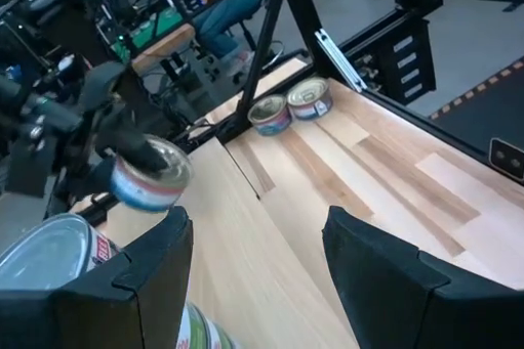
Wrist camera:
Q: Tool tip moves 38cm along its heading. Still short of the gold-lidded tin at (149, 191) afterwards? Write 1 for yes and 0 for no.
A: 0
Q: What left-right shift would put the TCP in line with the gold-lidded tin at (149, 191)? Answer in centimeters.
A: Something like 9.3cm left.
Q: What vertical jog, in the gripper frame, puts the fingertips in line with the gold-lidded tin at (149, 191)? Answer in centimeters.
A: Move the gripper 8.9cm down.
